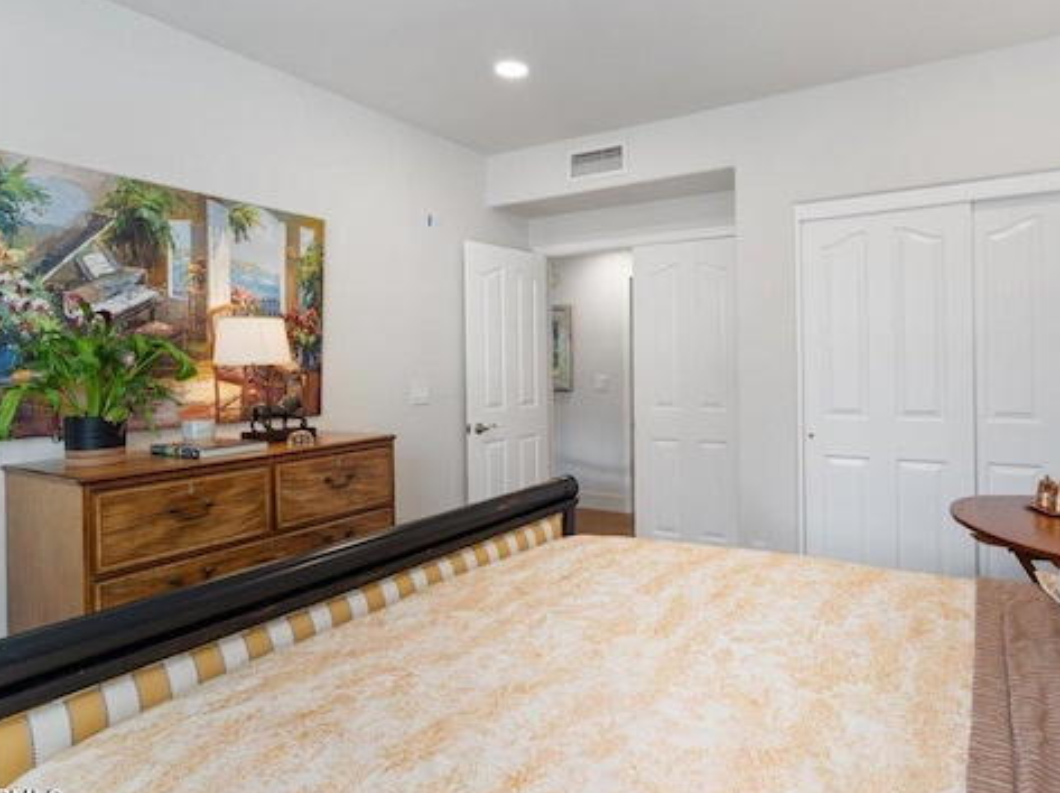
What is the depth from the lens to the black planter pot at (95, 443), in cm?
199.0
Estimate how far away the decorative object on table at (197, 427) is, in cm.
241.4
